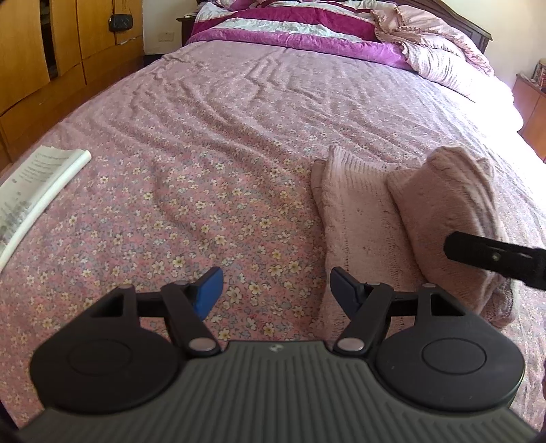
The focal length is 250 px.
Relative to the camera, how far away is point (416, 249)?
19.7 centimetres

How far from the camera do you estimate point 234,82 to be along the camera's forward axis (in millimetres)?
530

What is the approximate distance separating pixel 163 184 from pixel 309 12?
1462mm

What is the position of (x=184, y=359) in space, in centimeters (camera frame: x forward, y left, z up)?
(5.5, 2.4, -3.9)

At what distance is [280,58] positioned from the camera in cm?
76.4

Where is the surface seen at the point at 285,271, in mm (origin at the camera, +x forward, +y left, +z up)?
(205, -8, -51)

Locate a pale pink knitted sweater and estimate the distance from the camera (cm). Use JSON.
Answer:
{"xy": [369, 218], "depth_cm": 23.6}

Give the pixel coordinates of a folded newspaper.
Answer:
(37, 190)

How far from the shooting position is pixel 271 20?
1156 mm

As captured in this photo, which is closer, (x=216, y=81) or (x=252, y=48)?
(x=216, y=81)

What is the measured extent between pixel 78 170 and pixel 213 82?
1.219 feet

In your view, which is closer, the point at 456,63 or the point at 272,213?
the point at 272,213

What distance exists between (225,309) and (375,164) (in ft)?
0.853

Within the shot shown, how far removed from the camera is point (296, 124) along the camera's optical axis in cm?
38.8

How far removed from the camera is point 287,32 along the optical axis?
939 millimetres

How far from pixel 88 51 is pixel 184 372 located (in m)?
2.147

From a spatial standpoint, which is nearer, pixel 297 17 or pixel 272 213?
pixel 272 213

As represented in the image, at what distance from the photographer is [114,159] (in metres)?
0.287

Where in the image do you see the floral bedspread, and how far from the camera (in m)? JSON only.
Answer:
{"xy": [204, 170], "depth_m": 0.291}

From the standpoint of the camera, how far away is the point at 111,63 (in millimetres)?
1502
